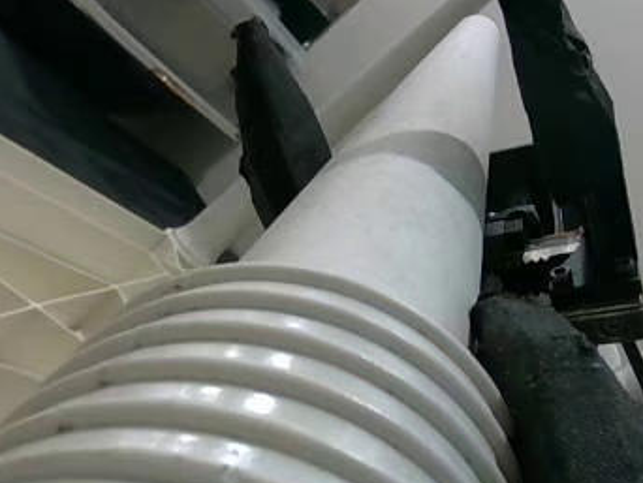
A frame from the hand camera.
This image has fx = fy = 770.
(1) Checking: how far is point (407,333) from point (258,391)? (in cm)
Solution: roughly 1.6 cm
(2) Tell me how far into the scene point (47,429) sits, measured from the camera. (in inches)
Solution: Close to 3.0 in.
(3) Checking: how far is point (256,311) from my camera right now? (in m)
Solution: Roughly 0.074 m from the viewpoint.
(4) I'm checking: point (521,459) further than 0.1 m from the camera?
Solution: No
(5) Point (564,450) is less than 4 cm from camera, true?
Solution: No
